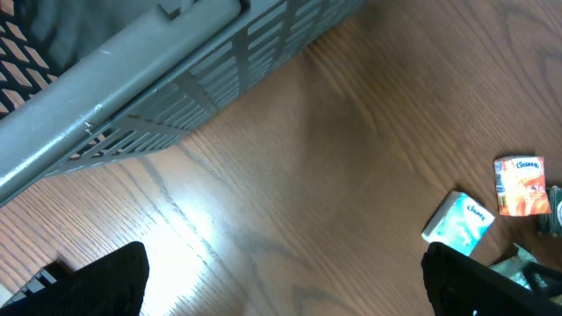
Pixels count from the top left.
How far must the arm move sideways so the gripper is aligned with the small Kleenex pack (cm)? Reply in plain English.
Answer: The lateral offset of the small Kleenex pack from the gripper fingertips is 21.8 centimeters right.
To center the gripper on the snack bag located at <520, 170>, go left or right? Reply in plain English.
Answer: To bring the tool in line with the snack bag located at <520, 170>, nudge it right.
Going 10 centimeters along the direction the fingers point: short of the snack bag located at <520, 170> still?
Answer: yes
